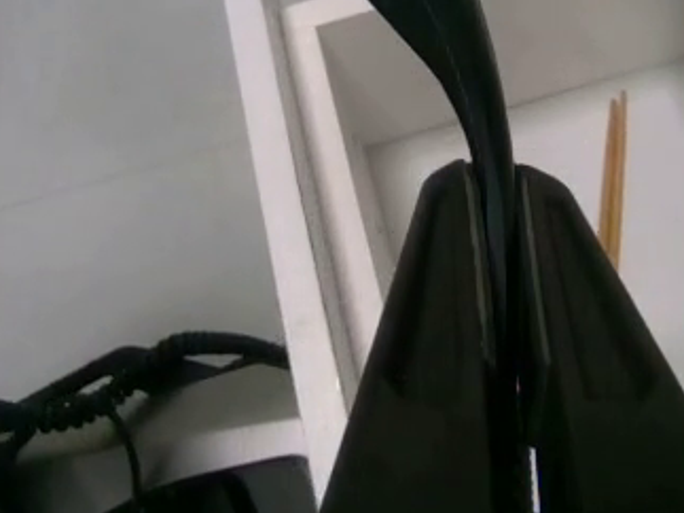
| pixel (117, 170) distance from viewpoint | 103 cm |
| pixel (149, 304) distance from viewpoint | 95 cm |
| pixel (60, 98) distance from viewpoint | 110 cm |
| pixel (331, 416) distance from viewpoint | 27 cm |
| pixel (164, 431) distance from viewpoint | 63 cm |
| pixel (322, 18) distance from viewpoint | 37 cm |
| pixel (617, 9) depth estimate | 38 cm |
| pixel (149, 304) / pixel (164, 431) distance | 35 cm |
